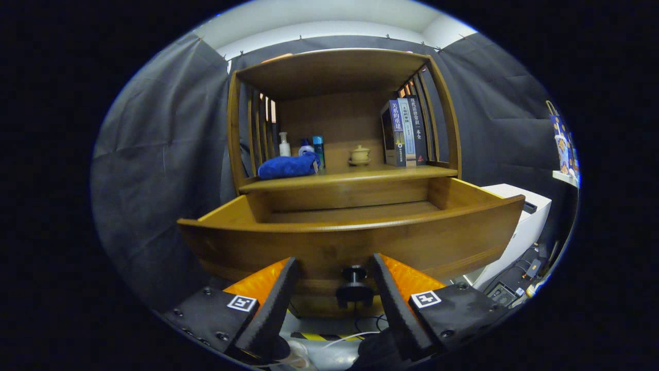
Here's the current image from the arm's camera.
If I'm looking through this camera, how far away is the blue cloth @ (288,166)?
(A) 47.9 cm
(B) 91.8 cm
A
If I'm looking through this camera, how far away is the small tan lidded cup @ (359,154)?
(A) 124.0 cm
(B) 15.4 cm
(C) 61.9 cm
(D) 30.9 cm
C
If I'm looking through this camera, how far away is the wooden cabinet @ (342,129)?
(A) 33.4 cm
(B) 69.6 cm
B
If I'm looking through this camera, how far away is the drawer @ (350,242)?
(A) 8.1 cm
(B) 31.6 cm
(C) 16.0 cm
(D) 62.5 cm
C
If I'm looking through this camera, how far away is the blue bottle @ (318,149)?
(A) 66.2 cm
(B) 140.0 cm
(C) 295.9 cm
A
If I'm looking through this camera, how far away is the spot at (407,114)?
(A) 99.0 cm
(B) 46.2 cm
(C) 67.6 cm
B
